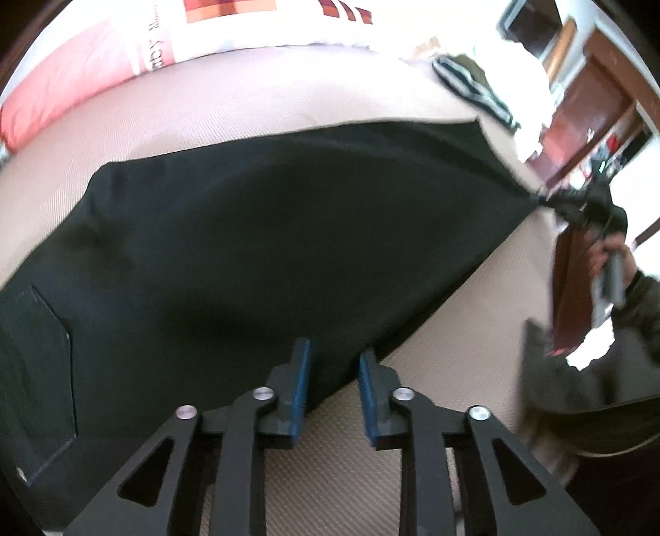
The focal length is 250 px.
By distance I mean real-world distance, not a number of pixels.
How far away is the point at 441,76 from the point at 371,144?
699 millimetres

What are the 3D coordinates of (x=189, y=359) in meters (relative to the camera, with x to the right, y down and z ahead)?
(-0.073, 0.042, 0.112)

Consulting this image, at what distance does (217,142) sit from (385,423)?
23.9cm

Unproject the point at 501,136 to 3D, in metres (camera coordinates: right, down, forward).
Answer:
(0.397, -0.332, 0.422)

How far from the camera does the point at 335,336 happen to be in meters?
0.134

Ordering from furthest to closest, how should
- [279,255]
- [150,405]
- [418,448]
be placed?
1. [279,255]
2. [150,405]
3. [418,448]

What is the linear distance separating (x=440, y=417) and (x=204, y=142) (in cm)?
25.6

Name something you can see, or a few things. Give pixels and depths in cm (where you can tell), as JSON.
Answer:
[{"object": "black pants", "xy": [256, 247], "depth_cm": 14.6}, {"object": "pink pillow", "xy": [83, 69]}, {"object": "stitched back pocket", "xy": [37, 363]}]

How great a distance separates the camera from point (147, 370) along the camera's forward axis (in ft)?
0.337

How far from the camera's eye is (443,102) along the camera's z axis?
0.382 metres

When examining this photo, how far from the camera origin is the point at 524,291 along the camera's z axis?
208 mm

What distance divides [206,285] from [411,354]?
0.130 meters

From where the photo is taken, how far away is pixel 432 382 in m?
0.146

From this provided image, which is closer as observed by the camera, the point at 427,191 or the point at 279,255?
the point at 279,255

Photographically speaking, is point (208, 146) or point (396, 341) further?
point (208, 146)

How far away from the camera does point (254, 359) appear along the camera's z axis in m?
0.120

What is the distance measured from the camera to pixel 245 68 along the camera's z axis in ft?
0.888

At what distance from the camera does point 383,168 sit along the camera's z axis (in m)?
0.207
